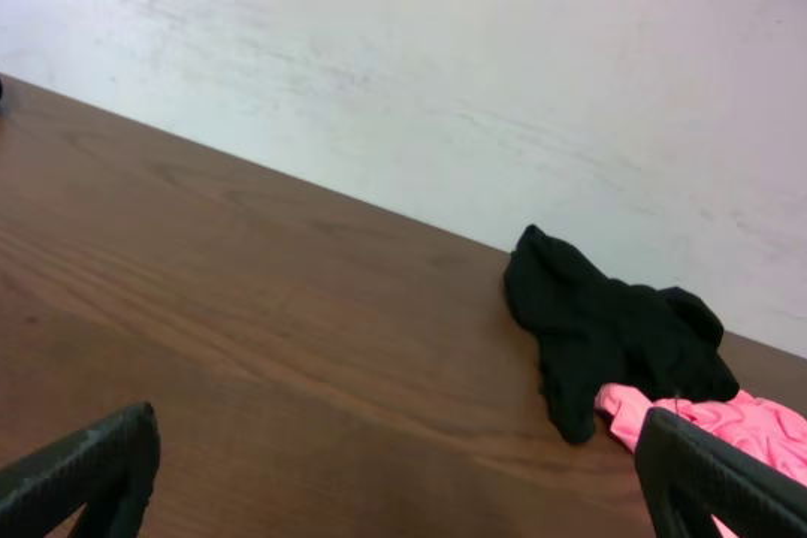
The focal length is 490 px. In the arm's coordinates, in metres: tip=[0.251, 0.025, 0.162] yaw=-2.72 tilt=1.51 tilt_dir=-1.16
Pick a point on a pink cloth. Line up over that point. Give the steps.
Pink cloth: at (749, 420)
Going straight down, the gripper lands: below the picture
Gap right in the picture ≈ 0.342 m
Gap up in the picture ≈ 0.231 m
Picture right, in the arm's axes = (cos(yaw), sin(yaw)) = (cos(-2.72), sin(-2.72)) = (-0.912, -0.409)
Picture up, in the arm's axes = (-sin(yaw), cos(yaw)) = (0.409, -0.912)
Move = gap right × picture right + gap up × picture up = 0.342 × (-0.912, -0.409) + 0.231 × (0.409, -0.912) = (-0.217, -0.351) m
Target = tip + move = (0.251, 0.025) + (-0.217, -0.351) = (0.034, -0.326) m
Distance to move = √((-0.217)² + (-0.351)²) = 0.413 m
Lined up to begin with (within 0.02 m)? 0.413 ≥ 0.02, so no
